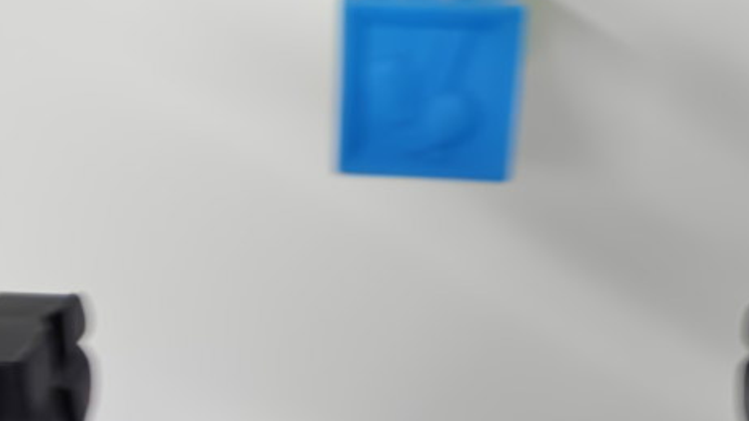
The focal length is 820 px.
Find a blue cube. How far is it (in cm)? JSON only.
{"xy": [431, 26], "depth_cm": 23.3}
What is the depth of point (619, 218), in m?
0.363
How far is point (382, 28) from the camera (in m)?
0.233
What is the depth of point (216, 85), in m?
0.346
